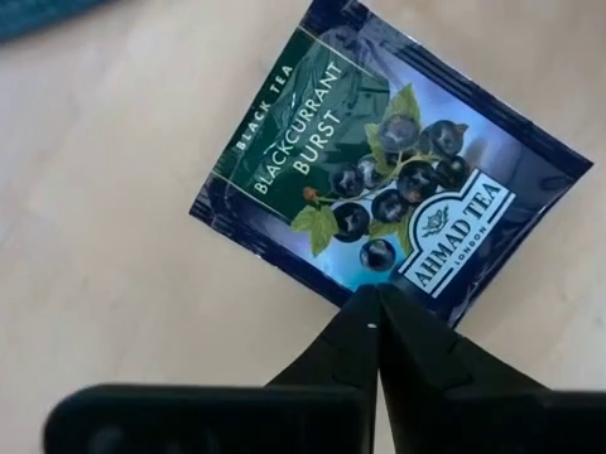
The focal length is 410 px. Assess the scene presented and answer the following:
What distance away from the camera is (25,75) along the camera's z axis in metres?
0.103

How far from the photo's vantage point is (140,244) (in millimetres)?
102

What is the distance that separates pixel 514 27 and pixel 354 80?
4.0 cm

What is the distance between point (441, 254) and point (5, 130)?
0.111 metres

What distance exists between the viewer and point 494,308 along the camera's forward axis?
96 mm

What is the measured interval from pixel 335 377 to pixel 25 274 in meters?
0.088

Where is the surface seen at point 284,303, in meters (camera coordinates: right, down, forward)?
(-0.004, 0.019, 0.100)

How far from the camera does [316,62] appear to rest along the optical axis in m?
0.097

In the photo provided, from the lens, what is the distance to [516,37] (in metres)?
0.093

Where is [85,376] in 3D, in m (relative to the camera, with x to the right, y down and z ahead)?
(-0.055, 0.038, 0.105)

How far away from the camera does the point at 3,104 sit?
104 mm

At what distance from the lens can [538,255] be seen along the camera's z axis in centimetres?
9.5

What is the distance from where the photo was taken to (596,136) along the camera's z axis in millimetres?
92

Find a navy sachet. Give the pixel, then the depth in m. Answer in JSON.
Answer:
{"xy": [386, 177], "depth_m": 0.097}

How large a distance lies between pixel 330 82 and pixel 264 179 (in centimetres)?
2.8
